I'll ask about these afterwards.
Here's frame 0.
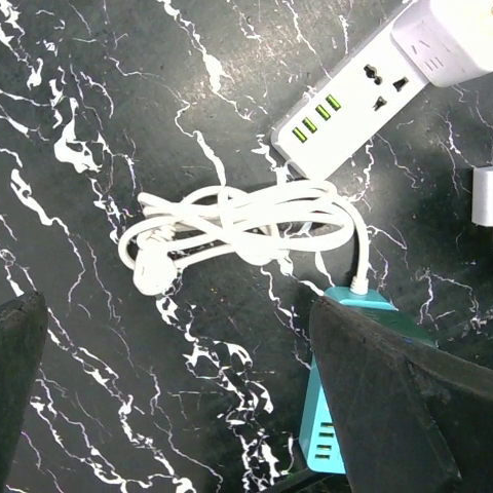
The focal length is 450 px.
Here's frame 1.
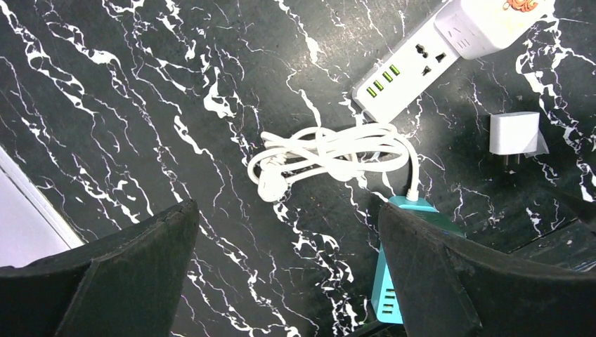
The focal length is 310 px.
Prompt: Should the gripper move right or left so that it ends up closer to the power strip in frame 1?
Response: Right

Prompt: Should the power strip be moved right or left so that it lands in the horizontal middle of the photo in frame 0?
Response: Left

